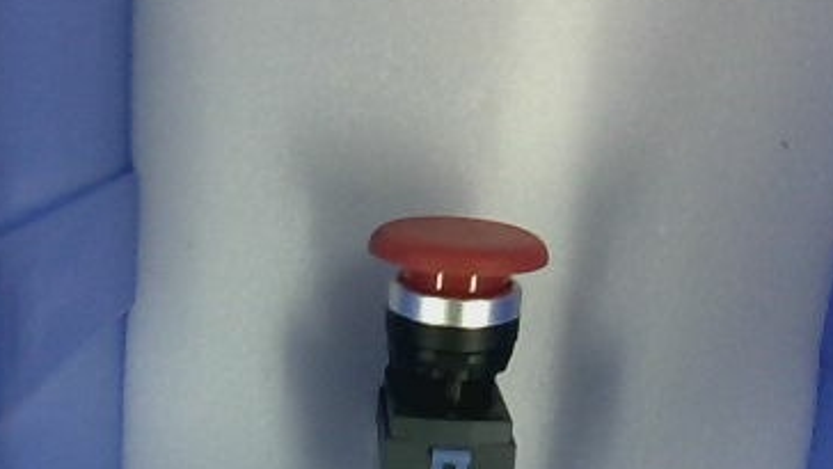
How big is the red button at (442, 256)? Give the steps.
Actual size ≈ 3.8 cm
Edge pixels: (371, 252), (544, 263)
Size in pixels = sqrt((544 - 371)^2 + (263 - 252)^2) = 173 px
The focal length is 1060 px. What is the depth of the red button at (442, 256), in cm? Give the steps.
Depth = focal length * actual size / size in pixels = 1060 * 3.8 / 173 = 23.3 cm
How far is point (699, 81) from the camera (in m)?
0.26
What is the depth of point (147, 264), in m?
0.27
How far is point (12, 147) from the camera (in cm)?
17.4
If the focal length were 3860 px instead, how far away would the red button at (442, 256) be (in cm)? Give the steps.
Depth = focal length * actual size / size in pixels = 3860 * 3.8 / 173 = 84.8 cm
